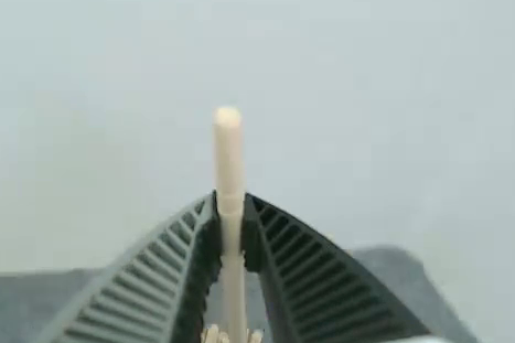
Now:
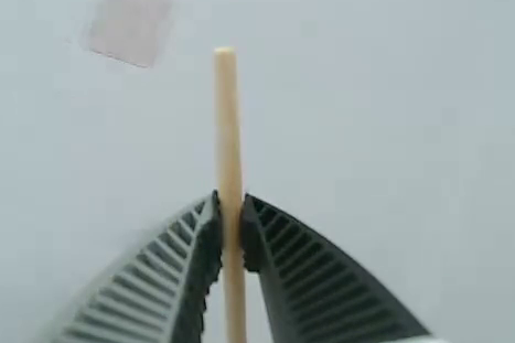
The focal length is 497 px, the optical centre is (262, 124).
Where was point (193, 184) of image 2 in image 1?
[230, 77]
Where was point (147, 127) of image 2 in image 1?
[190, 13]
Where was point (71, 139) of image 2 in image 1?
[107, 17]
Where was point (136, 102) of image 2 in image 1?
out of view
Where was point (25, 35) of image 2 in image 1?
out of view
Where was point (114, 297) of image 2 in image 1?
on the gripper
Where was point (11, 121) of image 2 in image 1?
out of view
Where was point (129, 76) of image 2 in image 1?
out of view
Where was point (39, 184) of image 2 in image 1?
[71, 59]
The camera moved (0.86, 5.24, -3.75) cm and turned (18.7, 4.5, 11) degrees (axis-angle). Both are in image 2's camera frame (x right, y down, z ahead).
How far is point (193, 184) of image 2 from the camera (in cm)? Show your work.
Same point in image 1: (230, 77)
Lens distortion: small
Without the rotation = (230, 77) rotated by (-18.7, -4.5, -11) degrees = (196, 252)
Shift in y = 252 - 184 = 68 px
Pixels from centre = 252 - 124 = 128 px
Depth = (focal length * move down - pixels from centre * move ahead) / shift = (497 * 5.24 - 128 * (-3.75)) / 68 = (2604.28 - (-480)) / 68 = 3084.28 / 68 = 45.4 cm
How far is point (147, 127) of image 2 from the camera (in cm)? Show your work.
Same point in image 1: (190, 13)
Lens distortion: small
Without the rotation = (190, 13) rotated by (-18.7, -4.5, -11) degrees = (146, 195)
Shift in y = 195 - 127 = 68 px
Pixels from centre = 195 - 124 = 71 px
Depth = (focal length * move down - pixels from centre * move ahead) / shift = (497 * 5.24 - 71 * (-3.75)) / 68 = (2604.28 - (-266.25)) / 68 = 2870.53 / 68 = 42.2 cm
